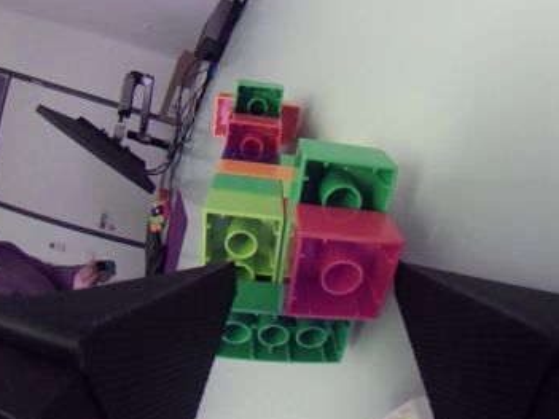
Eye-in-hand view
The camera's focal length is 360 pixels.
Which is the more distant of the red end brick seen at x=341, y=266 and pixel x=454, y=373?
[1] the red end brick seen at x=341, y=266
[2] pixel x=454, y=373
[1] the red end brick seen at x=341, y=266
How far into the scene is pixel x=175, y=416, counting from the camera?
[1] 3.1 inches
[2] 6.6 inches
[3] 1.5 inches
[1] 3.1 inches
Is pixel x=408, y=241 nearer to the camera than pixel x=156, y=120, or the other way round?
[1] pixel x=408, y=241
[2] pixel x=156, y=120
[1] pixel x=408, y=241
Pixel x=105, y=207 — depth?
[1] 102.9 inches
[2] 50.7 inches
[1] 102.9 inches
If I drew a straight line from pixel x=408, y=241 to the red end brick seen at x=341, y=266, how long would it be?
[1] 2.0 inches
[2] 3.7 inches
[1] 2.0 inches
How far away does pixel x=78, y=26 sit from the point where this was shot?
[1] 78.8 inches
[2] 42.4 inches
[1] 78.8 inches
